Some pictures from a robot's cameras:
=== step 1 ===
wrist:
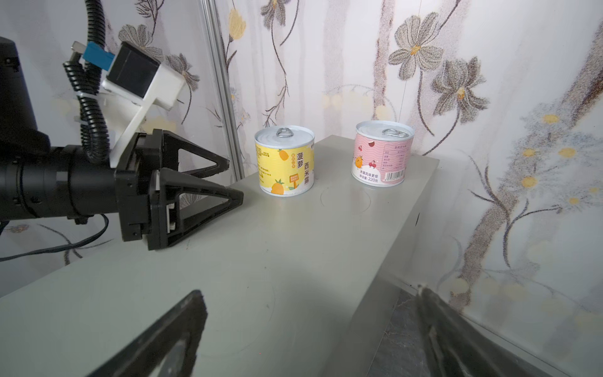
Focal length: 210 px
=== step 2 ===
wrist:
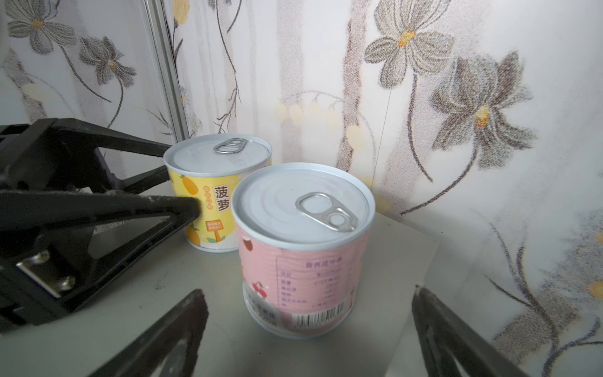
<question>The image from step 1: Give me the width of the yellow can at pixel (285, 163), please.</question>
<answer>69 mm.</answer>
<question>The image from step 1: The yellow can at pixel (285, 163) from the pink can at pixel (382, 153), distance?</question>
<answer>117 mm.</answer>
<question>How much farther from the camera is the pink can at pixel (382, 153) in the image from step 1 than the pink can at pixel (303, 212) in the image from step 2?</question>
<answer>156 mm.</answer>
